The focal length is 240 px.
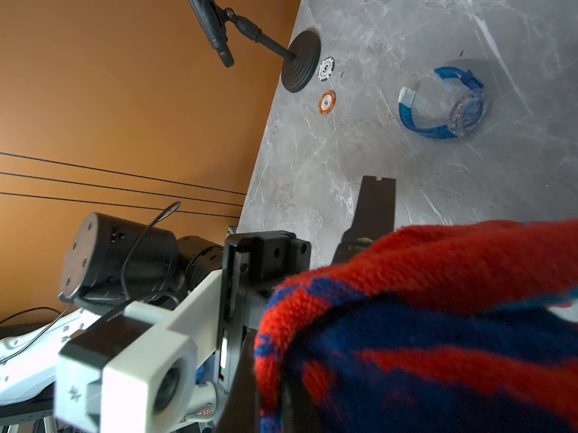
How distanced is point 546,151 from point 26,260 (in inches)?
33.61

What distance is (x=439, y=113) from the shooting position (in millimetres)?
298

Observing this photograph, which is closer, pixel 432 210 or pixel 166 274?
pixel 166 274

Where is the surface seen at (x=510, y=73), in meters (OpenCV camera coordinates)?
(0.225, -0.135, 0.249)

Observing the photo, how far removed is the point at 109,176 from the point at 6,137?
6.31 inches

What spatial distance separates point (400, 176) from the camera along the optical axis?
1.085 ft

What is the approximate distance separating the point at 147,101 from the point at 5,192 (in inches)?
12.04

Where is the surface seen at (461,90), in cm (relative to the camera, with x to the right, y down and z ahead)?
(19.9, -13.6, 28.2)

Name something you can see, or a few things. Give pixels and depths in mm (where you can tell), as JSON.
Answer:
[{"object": "cloth", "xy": [470, 300]}, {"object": "blue watch", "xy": [471, 111], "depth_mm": 250}]

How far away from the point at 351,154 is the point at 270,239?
27.6 centimetres

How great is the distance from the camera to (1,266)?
487 mm

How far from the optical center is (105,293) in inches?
6.97

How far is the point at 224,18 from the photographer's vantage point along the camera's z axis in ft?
1.337

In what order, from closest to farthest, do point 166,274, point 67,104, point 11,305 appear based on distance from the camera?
point 166,274 < point 67,104 < point 11,305

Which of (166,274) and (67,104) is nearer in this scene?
(166,274)

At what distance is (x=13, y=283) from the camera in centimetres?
51.0

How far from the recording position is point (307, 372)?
0.233ft

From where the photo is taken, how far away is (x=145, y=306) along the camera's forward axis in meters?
0.126
